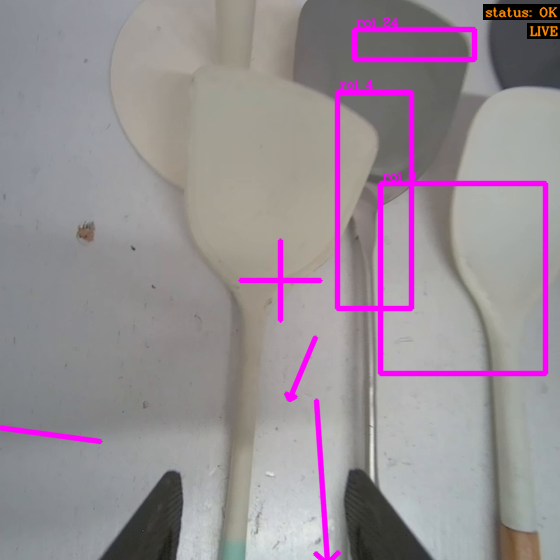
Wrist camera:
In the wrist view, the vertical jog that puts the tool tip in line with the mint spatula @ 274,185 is 0.064 meters up.
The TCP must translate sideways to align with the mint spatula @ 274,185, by 0.014 meters to the right.
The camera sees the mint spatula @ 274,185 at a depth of 0.169 meters.
